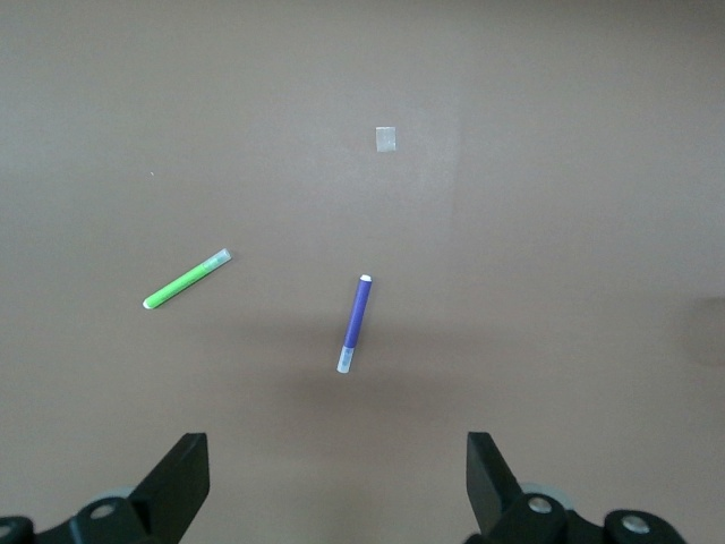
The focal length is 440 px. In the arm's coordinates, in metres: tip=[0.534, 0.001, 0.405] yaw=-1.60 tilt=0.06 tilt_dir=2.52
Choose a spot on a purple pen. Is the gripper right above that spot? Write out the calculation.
Purple pen: pixel (364, 286)
Spot straight below the gripper: (368, 281)
Offset right in the picture ~ -0.007 m
Offset up in the picture ~ -0.006 m
Picture right, in the arm's axes = (cos(yaw), sin(yaw)) = (cos(-1.60), sin(-1.60)) = (-0.029, -1.000)
Picture up, in the arm's axes = (-sin(yaw), cos(yaw)) = (1.000, -0.029)
Move = offset right * picture right + offset up * picture up = -0.007 * (-0.029, -1.000) + (-0.006) * (1.000, -0.029) = (-0.006, 0.007) m
Target = tip + move = (0.534, 0.001) + (-0.006, 0.007) = (0.528, 0.008) m
Length of the move = sqrt((-0.006)**2 + 0.007**2) = 0.009 m
Lined up (within 0.02 m)? 0.009 < 0.02, so yes
